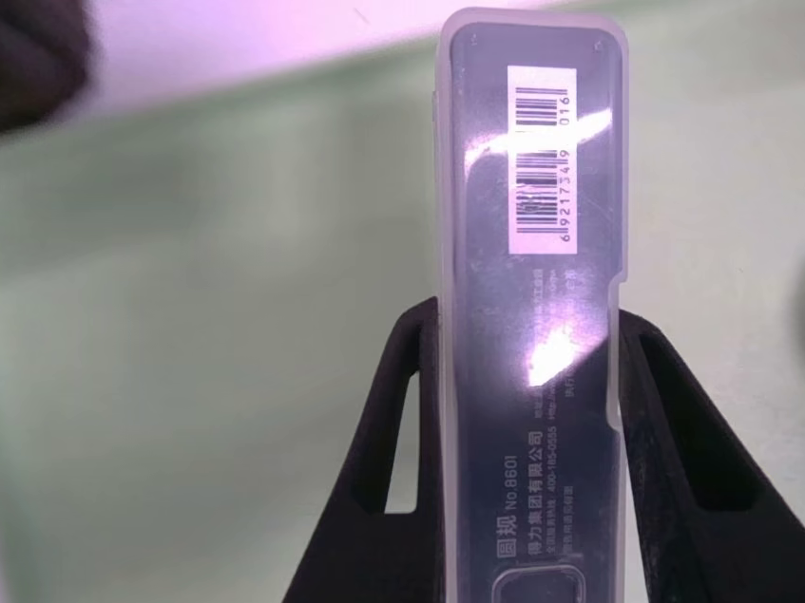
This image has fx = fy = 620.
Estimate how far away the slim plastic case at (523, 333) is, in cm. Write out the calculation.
True span ≈ 3.6 cm
Endpoints: (441, 333), (616, 333)
Span in pixels = 616 - 441 = 175 px
Distance from the camera = focal length · true span / span in pixels = 620 · 3.6 / 175 = 12.8 cm
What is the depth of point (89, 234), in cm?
20.4
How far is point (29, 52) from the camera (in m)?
0.162
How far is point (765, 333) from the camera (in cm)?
20.6
